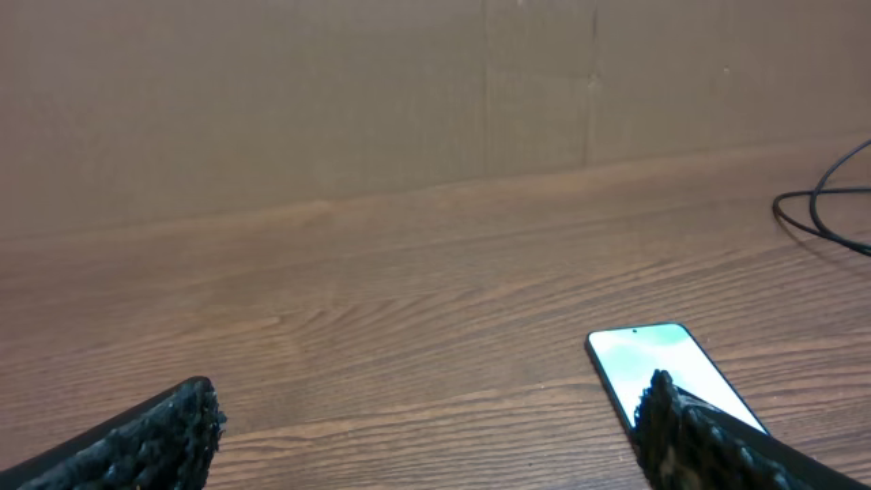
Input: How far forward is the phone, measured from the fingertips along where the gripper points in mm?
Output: 179 mm.
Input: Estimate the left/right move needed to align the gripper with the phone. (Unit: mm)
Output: Right: 141 mm.
